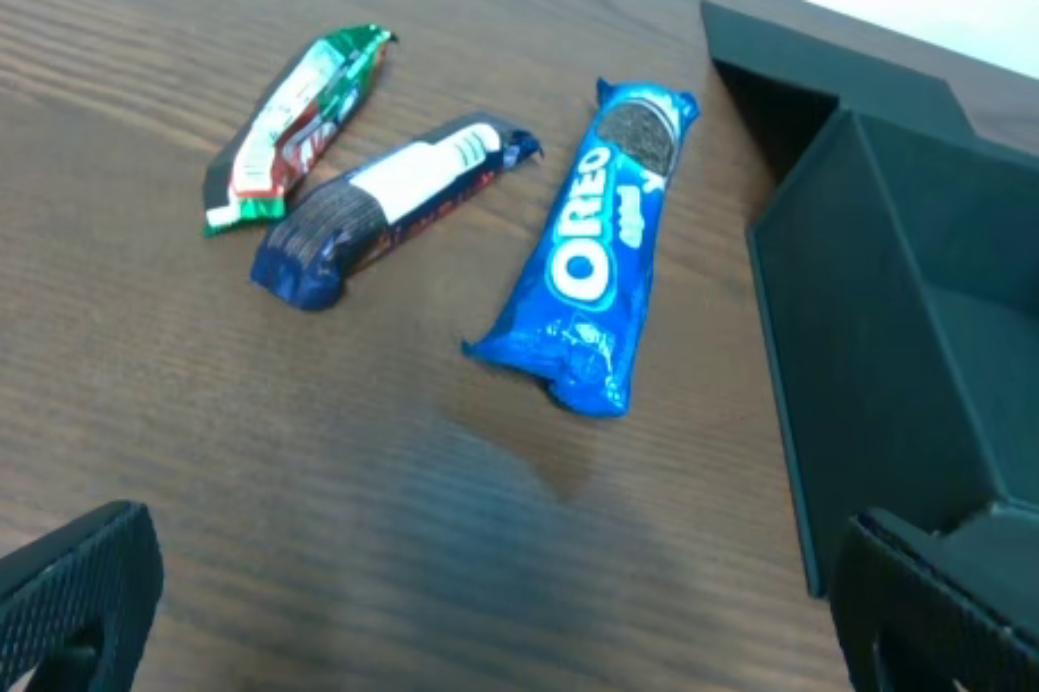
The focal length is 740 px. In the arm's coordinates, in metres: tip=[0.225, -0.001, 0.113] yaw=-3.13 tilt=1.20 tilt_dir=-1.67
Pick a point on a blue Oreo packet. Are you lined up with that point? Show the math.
Blue Oreo packet: pixel (563, 336)
Going straight down, the gripper lands: below the image
Offset right in the image: about 0.052 m
Offset up in the image: about 0.114 m
Image right, in the arm's axes = (cos(yaw), sin(yaw)) = (cos(-3.13), sin(-3.13)) = (-1.000, -0.012)
Image up, in the arm's axes = (-sin(yaw), cos(yaw)) = (0.012, -1.000)
Move = offset right * image right + offset up * image up = 0.052 * (-1.000, -0.012) + 0.114 * (0.012, -1.000) = (-0.051, -0.115) m
New position = tip + move = (0.225, -0.001) + (-0.051, -0.115) = (0.174, -0.116) m
Length of the move = sqrt((-0.051)^2 + (-0.115)^2) = 0.126 m
Lined up (within 0.02 m)? 0.126 >= 0.02, so no
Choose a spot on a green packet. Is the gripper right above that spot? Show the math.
Green packet: pixel (321, 87)
Going straight down, the gripper lands: below the image
Offset right in the image: about -0.046 m
Offset up in the image: about 0.226 m
Image right, in the arm's axes = (cos(yaw), sin(yaw)) = (cos(-3.13), sin(-3.13)) = (-1.000, -0.012)
Image up, in the arm's axes = (-sin(yaw), cos(yaw)) = (0.012, -1.000)
Move = offset right * image right + offset up * image up = -0.046 * (-1.000, -0.012) + 0.226 * (0.012, -1.000) = (0.049, -0.225) m
New position = tip + move = (0.225, -0.001) + (0.049, -0.225) = (0.274, -0.226) m
Length of the move = sqrt(0.049^2 + (-0.225)^2) = 0.230 m
Lined up (within 0.02 m)? 0.230 >= 0.02, so no
